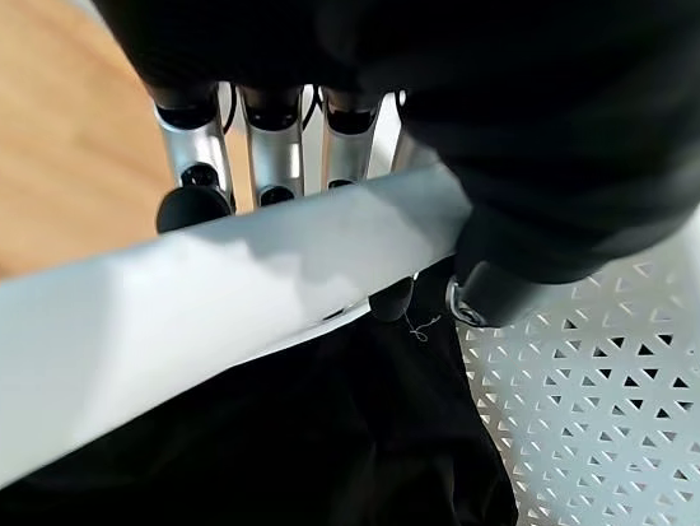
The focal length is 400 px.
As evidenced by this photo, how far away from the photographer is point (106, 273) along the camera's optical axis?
70mm

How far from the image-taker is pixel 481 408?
0.26 m

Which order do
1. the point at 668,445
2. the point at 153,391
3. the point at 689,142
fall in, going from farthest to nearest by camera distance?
the point at 668,445
the point at 153,391
the point at 689,142

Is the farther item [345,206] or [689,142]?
[345,206]

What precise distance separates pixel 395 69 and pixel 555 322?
0.20 m

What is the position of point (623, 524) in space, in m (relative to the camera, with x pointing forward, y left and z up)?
(0.209, -0.147, -0.141)

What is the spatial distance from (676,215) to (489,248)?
3.4 cm

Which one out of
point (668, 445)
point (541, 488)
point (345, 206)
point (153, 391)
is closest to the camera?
point (153, 391)

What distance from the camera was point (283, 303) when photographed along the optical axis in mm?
89

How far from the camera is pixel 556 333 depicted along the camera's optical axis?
0.722ft

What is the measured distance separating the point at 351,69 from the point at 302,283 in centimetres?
4.5

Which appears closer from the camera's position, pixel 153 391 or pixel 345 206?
pixel 153 391

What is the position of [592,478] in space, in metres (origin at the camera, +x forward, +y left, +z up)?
(0.217, -0.134, -0.119)

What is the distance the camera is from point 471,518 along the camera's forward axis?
0.24 m

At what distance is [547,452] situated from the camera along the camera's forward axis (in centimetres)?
23.4

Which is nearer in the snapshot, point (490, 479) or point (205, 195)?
point (205, 195)

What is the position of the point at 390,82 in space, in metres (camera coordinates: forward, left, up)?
(0.063, -0.006, 0.027)

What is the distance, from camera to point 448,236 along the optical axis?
0.375 ft

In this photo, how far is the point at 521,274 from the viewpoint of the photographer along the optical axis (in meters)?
0.09

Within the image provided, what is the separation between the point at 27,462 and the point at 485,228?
0.10 meters

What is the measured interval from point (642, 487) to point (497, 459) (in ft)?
0.25

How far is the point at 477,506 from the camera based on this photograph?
24.4 centimetres

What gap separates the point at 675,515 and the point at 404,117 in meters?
0.24
